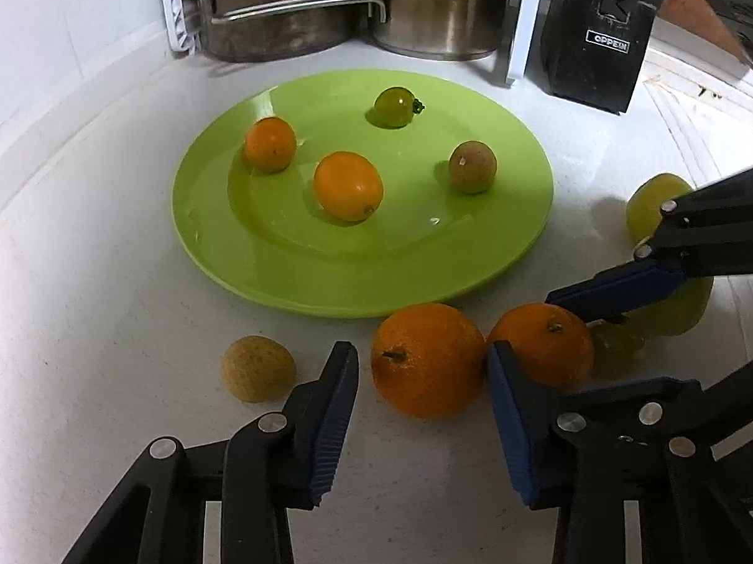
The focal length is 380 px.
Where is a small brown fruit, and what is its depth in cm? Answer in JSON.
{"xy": [474, 161], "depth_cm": 19.7}
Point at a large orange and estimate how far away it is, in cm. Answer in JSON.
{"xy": [428, 352], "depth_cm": 11.6}
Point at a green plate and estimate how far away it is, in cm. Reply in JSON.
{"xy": [256, 231], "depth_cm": 17.7}
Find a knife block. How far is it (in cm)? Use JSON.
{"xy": [591, 54], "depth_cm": 29.0}
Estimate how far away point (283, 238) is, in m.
0.18
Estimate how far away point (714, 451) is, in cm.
12.4
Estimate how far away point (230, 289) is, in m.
0.14
